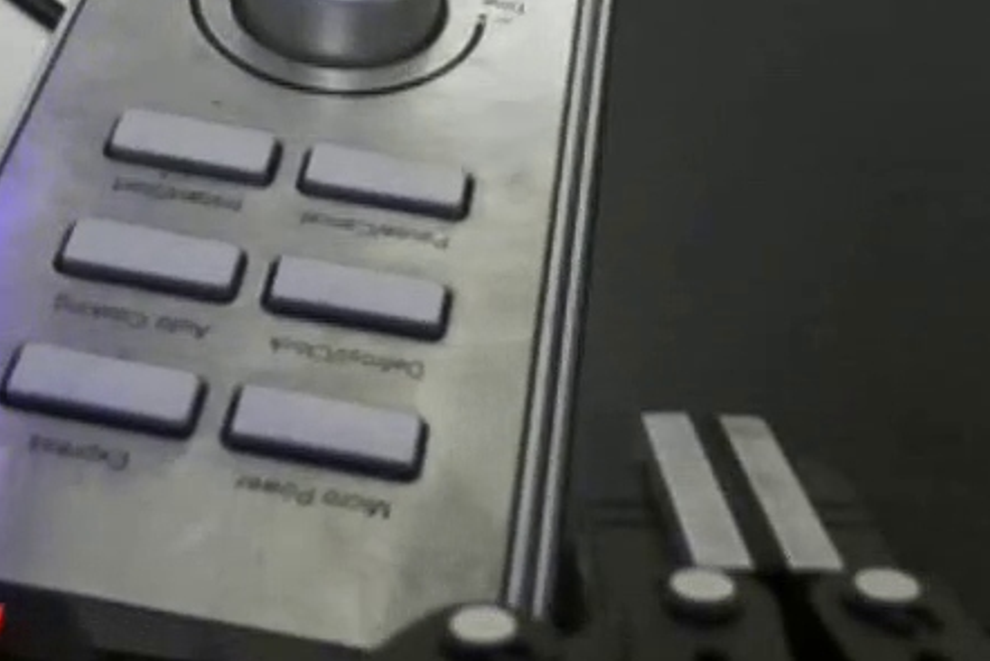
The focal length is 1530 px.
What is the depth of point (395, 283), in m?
0.199
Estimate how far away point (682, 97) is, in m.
0.232
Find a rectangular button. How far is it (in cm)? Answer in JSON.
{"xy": [292, 426], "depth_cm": 18.2}
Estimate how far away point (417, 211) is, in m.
0.209
